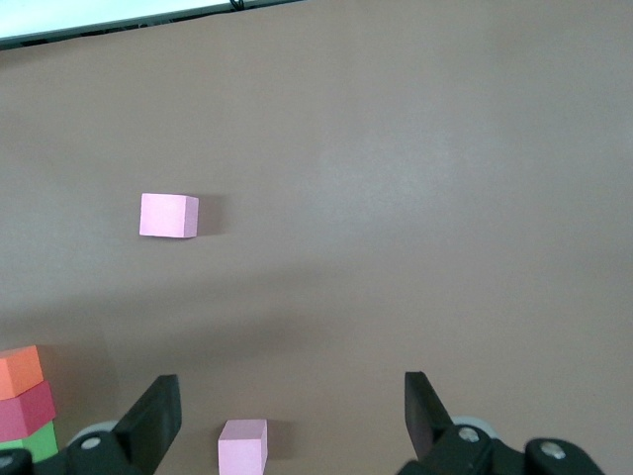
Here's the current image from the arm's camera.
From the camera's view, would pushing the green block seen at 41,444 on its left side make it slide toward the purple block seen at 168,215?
yes
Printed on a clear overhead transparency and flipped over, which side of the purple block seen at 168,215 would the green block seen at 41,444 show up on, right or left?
right
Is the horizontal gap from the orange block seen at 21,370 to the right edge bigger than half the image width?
yes
